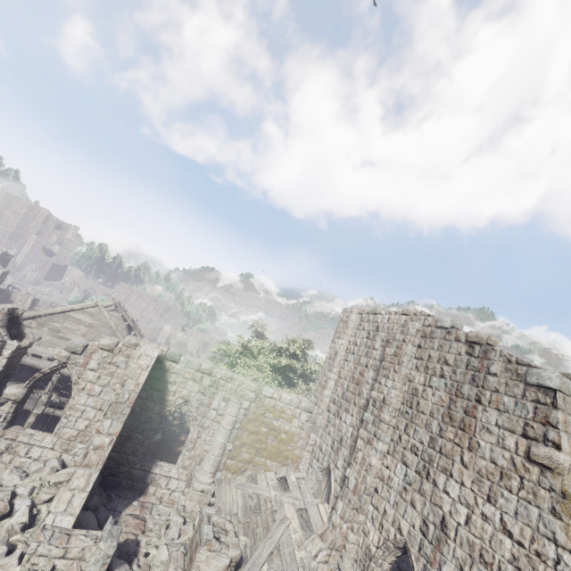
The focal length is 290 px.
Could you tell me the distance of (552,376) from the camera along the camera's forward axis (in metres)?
7.53

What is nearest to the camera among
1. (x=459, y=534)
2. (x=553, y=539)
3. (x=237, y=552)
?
(x=553, y=539)

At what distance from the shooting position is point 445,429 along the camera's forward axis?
9.45 m

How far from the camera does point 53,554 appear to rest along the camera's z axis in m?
7.63

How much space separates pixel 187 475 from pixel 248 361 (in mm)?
9151

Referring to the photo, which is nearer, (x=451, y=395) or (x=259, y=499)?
(x=451, y=395)

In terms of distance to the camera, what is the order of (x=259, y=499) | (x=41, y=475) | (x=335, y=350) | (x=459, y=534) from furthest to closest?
(x=335, y=350) → (x=259, y=499) → (x=41, y=475) → (x=459, y=534)

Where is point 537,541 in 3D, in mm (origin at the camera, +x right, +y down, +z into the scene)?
(5756, 5837, 6520)

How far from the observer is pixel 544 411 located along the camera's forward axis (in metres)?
7.41

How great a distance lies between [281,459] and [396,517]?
6.79m

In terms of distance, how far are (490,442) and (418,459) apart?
101 inches

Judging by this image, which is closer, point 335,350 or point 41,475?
point 41,475

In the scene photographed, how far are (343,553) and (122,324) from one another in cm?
3083

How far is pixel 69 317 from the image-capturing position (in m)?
19.3

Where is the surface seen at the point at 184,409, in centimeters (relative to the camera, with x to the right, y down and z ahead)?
(-1174, 1432, 3309)

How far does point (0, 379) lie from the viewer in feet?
37.4

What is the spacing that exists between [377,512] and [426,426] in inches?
143

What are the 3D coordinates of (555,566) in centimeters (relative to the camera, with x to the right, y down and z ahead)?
(579, 602, 613)

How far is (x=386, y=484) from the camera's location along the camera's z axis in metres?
10.5

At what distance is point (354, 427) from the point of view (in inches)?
520

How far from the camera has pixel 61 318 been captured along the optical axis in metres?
19.1

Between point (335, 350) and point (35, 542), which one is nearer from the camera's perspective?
point (35, 542)

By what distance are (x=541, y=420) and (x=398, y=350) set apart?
5257 millimetres
